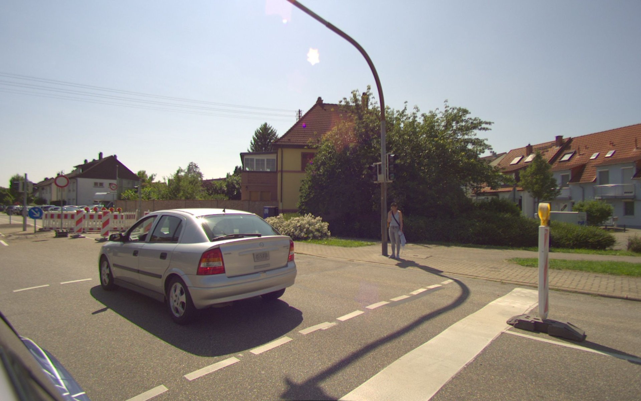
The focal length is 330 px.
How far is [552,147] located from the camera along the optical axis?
4060 cm

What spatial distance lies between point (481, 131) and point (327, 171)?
841 cm

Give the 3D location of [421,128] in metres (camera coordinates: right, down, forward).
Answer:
(5.91, -3.82, 18.52)

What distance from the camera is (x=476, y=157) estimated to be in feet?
63.1

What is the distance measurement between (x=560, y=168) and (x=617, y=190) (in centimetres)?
658

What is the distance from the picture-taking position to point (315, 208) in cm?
1887

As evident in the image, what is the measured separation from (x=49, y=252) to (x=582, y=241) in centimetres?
2007

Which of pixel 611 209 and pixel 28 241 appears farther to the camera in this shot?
pixel 611 209

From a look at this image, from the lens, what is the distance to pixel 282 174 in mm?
27160

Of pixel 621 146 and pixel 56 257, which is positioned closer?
pixel 56 257

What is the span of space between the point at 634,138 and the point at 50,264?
4459 cm

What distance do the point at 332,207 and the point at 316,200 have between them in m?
1.05

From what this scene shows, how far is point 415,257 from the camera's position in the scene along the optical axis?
1005 cm

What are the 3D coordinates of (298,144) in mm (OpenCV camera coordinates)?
(-1337, -4331, 27083)

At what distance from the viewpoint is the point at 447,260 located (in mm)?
9398

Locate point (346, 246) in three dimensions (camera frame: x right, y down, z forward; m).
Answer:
(1.19, 1.74, 12.80)

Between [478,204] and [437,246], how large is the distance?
832 centimetres

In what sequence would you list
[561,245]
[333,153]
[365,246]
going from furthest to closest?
[333,153] → [561,245] → [365,246]

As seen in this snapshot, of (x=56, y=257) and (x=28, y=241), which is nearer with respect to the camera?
(x=56, y=257)

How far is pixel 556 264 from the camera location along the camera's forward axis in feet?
27.8

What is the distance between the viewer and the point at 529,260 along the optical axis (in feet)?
30.4

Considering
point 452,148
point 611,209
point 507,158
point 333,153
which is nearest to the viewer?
point 452,148

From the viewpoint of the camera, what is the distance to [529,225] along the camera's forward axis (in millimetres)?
14430
